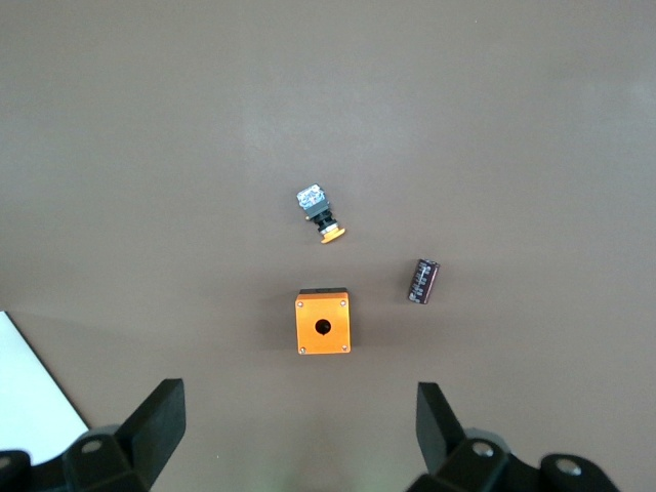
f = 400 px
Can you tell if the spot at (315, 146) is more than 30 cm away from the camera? yes
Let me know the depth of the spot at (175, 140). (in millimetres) It's 571 mm away.
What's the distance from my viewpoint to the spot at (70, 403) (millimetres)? Approximately 631 mm.
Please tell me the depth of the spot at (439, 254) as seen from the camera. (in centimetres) Maybe 58.9 cm.
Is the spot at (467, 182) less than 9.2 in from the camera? no
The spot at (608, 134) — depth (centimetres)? It's roughly 55.9 cm from the lens.
